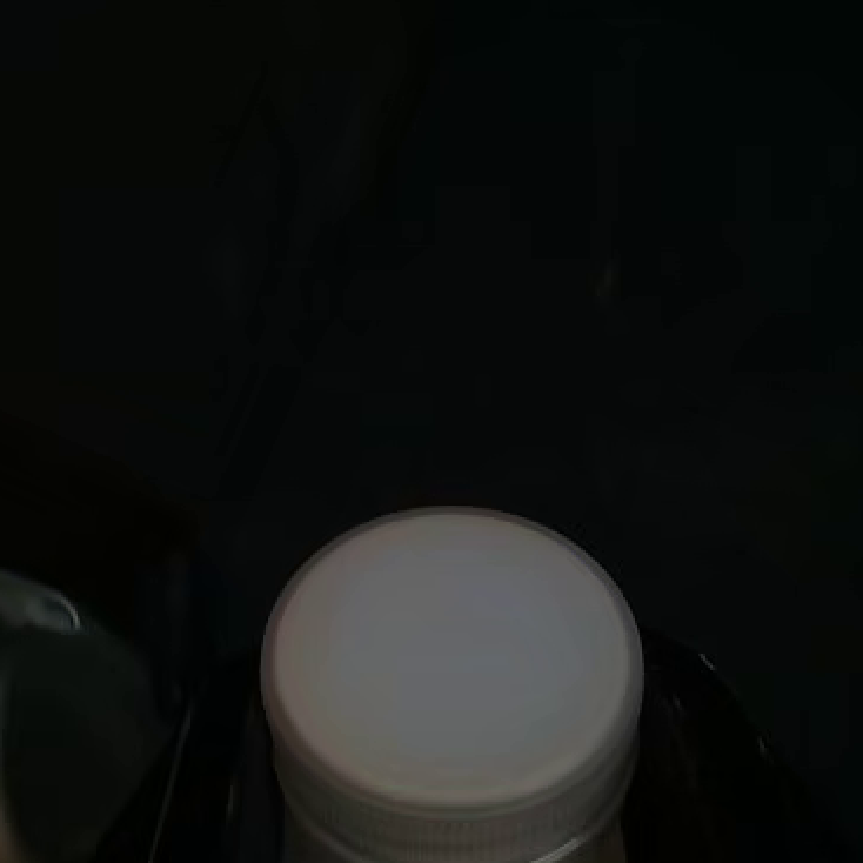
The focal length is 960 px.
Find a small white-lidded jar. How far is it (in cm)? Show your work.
Position in the image: (450, 661)
Edge pixels: (281, 780), (629, 777)
Apparent size = sqrt((629 - 281)**2 + (780 - 777)**2) = 348 px
Actual size ~ 2.9 cm
Depth = focal length * actual size / apparent size = 960 * 2.9 / 348 = 8.0 cm
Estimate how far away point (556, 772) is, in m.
0.075
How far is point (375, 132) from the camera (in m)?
0.589
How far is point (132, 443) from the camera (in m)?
0.576
